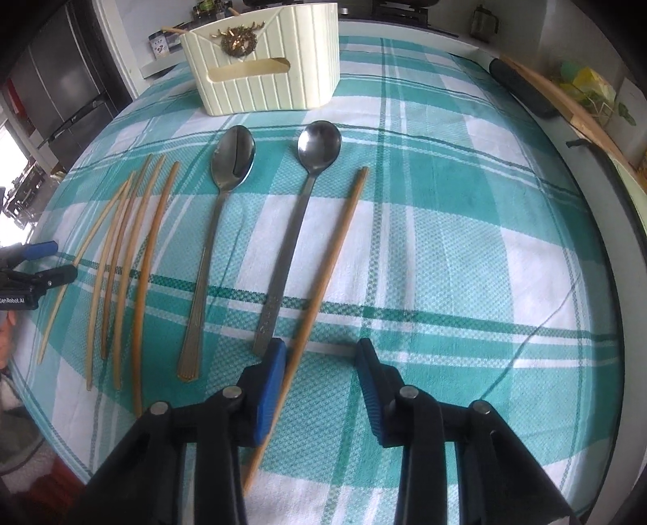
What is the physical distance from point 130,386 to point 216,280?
98 millimetres

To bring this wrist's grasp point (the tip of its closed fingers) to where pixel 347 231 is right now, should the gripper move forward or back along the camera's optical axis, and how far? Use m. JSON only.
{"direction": "forward", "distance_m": 0.026}

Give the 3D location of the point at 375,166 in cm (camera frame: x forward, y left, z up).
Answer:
(18.0, -4.4, 9.0)

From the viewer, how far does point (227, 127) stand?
8.80 inches

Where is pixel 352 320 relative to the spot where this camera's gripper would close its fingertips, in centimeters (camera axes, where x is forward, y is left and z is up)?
(0.3, -1.7, 1.4)

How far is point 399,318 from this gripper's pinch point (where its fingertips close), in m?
0.045

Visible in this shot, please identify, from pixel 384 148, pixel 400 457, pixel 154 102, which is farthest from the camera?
pixel 154 102

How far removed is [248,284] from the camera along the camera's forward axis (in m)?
0.145

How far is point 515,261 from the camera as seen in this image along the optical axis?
5.45 inches

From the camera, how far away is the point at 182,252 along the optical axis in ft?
0.519

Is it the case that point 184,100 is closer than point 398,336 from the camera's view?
No

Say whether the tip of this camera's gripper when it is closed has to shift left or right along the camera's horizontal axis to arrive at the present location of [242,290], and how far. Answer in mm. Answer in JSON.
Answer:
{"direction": "left", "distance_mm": 47}

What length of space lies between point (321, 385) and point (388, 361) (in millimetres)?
37

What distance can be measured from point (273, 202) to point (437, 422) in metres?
0.163

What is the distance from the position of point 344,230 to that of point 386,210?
1.38 inches

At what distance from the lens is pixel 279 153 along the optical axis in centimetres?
19.3

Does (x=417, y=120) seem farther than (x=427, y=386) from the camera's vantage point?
Yes

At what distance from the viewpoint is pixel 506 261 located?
139 mm

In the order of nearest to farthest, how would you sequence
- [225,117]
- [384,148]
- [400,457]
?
1. [400,457]
2. [384,148]
3. [225,117]

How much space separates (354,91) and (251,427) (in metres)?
0.336

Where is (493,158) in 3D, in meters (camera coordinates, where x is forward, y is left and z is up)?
(0.183, -0.176, 0.123)

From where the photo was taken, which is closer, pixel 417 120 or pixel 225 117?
pixel 417 120

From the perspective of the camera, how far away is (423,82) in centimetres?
26.0

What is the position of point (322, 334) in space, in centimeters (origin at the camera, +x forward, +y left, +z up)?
(13.1, -0.2, -2.9)

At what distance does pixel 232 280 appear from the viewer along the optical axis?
0.481 ft

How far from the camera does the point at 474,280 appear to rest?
5.34 inches

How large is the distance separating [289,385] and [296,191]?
0.131 m
